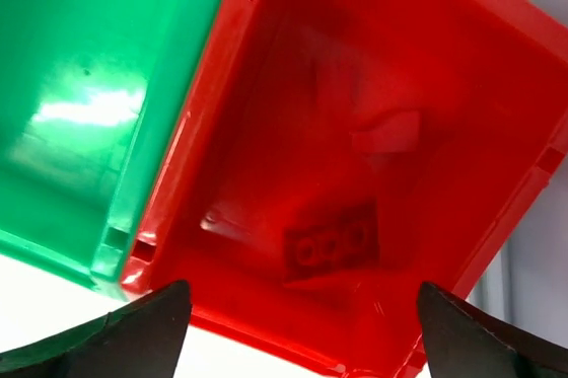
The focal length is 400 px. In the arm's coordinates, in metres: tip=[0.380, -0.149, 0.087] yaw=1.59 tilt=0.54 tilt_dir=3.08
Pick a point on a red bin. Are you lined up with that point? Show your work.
Red bin: at (365, 146)
Going straight down, the gripper lands at: (301, 234)
Error right in the picture: about 0.033 m
Error up in the picture: about 0.045 m
Picture right, in the arm's axes = (cos(yaw), sin(yaw)) = (cos(1.59), sin(1.59)) = (-0.019, 1.000)
Picture up, in the arm's axes = (-sin(yaw), cos(yaw)) = (-1.000, -0.019)
Move = error right * picture right + error up * picture up = 0.033 * (-0.019, 1.000) + 0.045 * (-1.000, -0.019) = (-0.046, 0.032) m
New position = tip + move = (0.380, -0.149) + (-0.046, 0.032) = (0.334, -0.117) m
Length of the move = sqrt((-0.046)^2 + 0.032^2) = 0.056 m
Lined up (within 0.02 m)? 0.056 >= 0.02, so no
